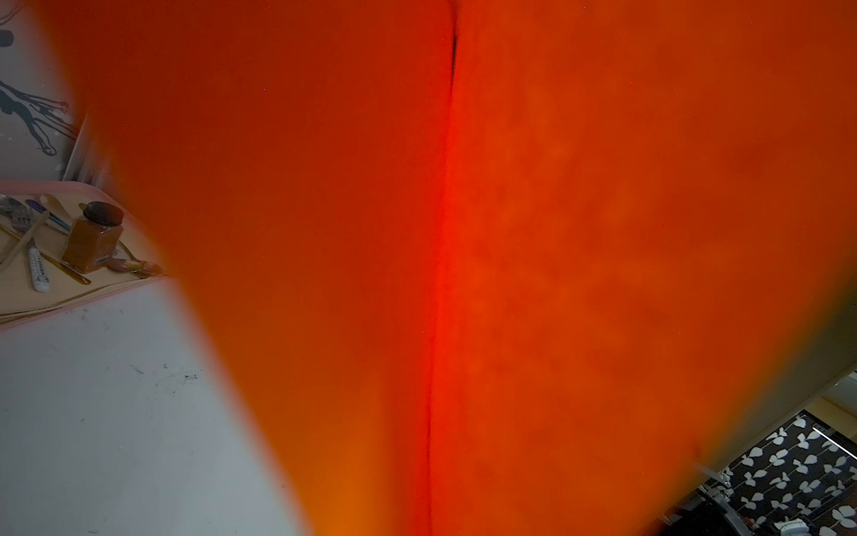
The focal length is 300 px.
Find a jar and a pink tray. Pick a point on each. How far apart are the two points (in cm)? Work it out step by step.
Jar: at (92, 237), depth ~ 47.0 cm
Pink tray: at (83, 300), depth ~ 46.4 cm
Gap across the image ~ 9.1 cm
Depth gap = 47.0 - 46.4 = 0.6 cm
Distance = sqrt(gap across the image**2 + depth gap**2) = sqrt(9.1**2 + 0.6**2) = 9.1 cm
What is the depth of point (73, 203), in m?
0.564
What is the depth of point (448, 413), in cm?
6.0
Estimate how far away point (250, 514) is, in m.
0.403
